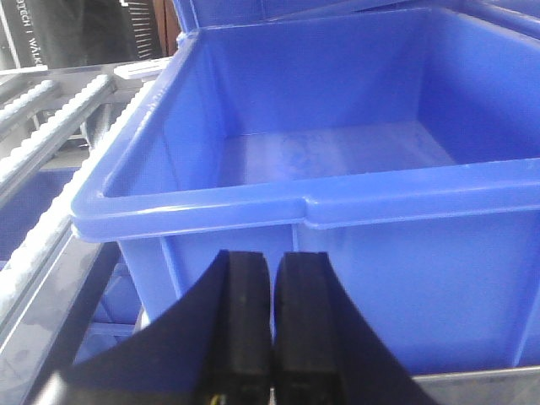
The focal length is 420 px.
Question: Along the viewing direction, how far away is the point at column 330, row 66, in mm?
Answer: 614

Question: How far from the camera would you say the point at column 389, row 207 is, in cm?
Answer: 20.4

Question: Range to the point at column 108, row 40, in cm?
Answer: 138.0

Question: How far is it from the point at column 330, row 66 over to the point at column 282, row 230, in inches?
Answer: 17.7

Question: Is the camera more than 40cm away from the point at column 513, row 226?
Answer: No.

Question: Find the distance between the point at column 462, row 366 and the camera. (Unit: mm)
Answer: 281

